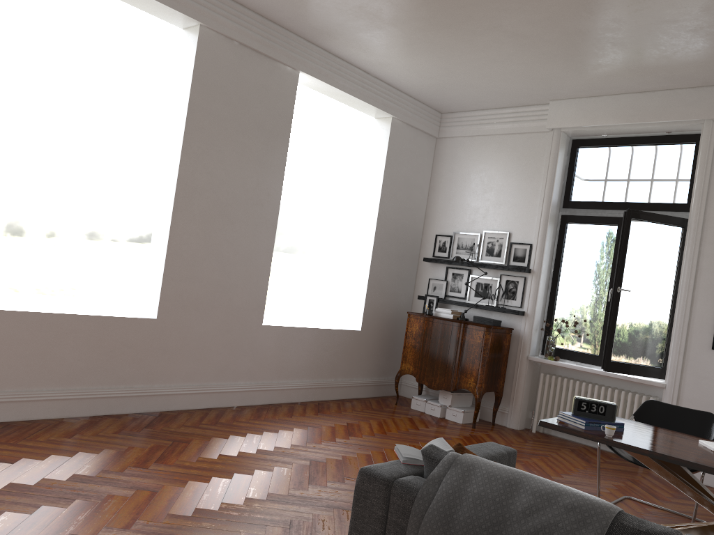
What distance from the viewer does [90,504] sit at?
355 centimetres

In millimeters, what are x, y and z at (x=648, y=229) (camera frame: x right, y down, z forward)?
(3118, -552, 6622)

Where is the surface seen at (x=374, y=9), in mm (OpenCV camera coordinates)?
(157, -2501, 5687)

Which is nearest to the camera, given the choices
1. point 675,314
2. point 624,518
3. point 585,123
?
point 624,518

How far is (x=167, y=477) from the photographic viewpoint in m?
4.16

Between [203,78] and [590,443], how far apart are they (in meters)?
5.84

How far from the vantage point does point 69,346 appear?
5175mm

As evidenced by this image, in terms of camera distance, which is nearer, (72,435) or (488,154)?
(72,435)

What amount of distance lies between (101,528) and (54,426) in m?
1.96

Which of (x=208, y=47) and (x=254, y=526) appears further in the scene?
(x=208, y=47)

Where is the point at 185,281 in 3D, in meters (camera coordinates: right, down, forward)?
(-1.65, 0.01, 5.93)

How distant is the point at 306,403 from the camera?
23.6 ft

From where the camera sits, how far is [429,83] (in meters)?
7.50

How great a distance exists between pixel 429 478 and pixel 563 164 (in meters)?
5.87

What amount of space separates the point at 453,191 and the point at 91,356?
5096mm

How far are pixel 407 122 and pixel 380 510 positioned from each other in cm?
622

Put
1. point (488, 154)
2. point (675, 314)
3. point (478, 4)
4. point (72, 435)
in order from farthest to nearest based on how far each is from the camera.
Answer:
point (488, 154) > point (675, 314) > point (478, 4) > point (72, 435)

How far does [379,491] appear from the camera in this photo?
277cm

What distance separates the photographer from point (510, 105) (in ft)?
25.8

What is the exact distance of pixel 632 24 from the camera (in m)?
5.26

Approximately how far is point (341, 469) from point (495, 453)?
5.74 feet

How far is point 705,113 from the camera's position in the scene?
6309 millimetres

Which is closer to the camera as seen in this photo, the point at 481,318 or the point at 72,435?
the point at 72,435
